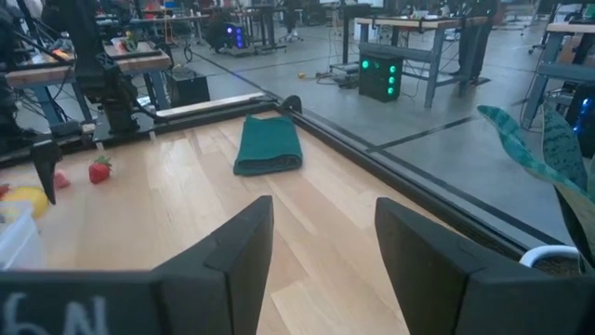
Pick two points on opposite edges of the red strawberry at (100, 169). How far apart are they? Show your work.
Actual span ~ 4.5 cm
Edges: (90, 180), (109, 161)
Span in pixels = sqrt((109 - 90)**2 + (180 - 161)**2) = 27 px
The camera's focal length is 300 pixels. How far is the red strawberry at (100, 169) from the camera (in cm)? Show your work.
Distance from the camera = focal length * actual span / span in pixels = 300 * 4.5 / 27 = 50.0 cm
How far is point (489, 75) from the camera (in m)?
3.93
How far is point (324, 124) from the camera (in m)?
2.85
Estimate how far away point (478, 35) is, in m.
3.06
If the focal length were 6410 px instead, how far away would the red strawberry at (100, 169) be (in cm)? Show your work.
Distance from the camera = focal length * actual span / span in pixels = 6410 * 4.5 / 27 = 1068.3 cm
